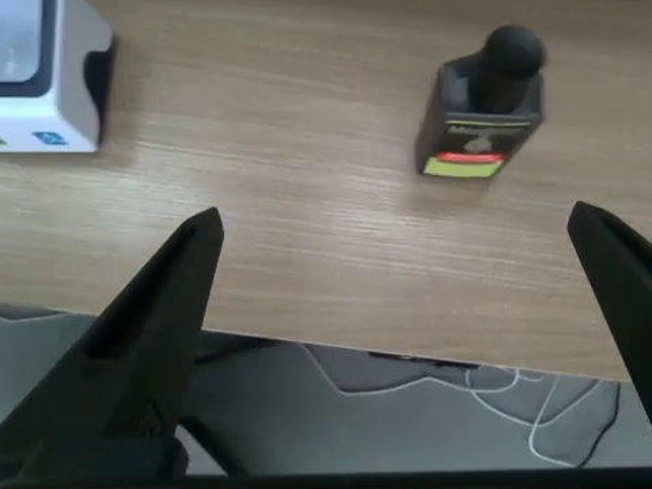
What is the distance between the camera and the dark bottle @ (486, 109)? 26.0cm
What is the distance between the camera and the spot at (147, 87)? 37.2cm
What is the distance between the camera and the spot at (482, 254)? 33.8cm
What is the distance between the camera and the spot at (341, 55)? 37.8cm
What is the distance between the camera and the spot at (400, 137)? 36.0cm
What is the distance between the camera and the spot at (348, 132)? 36.2cm
